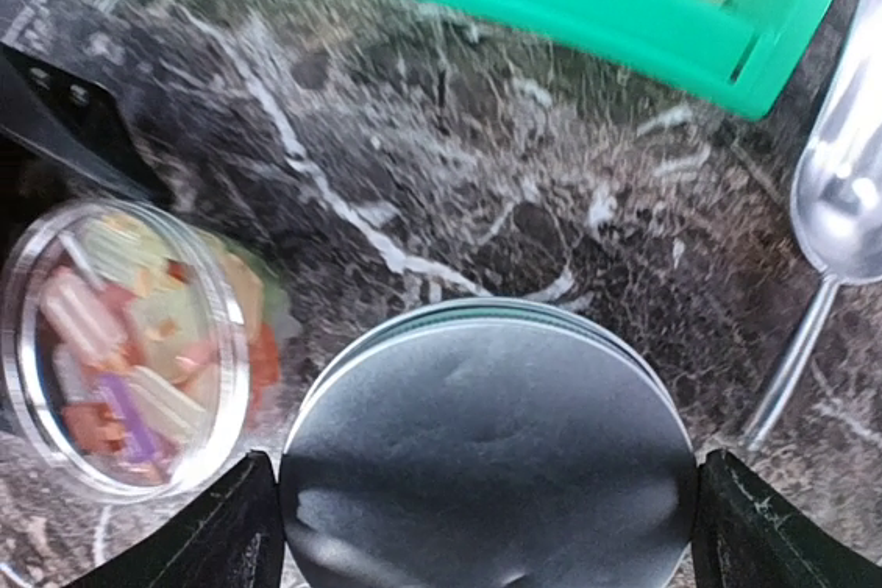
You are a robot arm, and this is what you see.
Tap the jar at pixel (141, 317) on its right side, camera view. Does the jar end up closer or farther, relative to the lid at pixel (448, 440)?
(A) farther (B) closer

A

If the wrist rolled 180 degrees so the camera is upside down, would the jar show up to the left or right of the lid?
(A) right (B) left

A

If detections are sorted by top-left-origin y in ascending order, which comes first, the jar or the lid?
(A) the lid (B) the jar

B

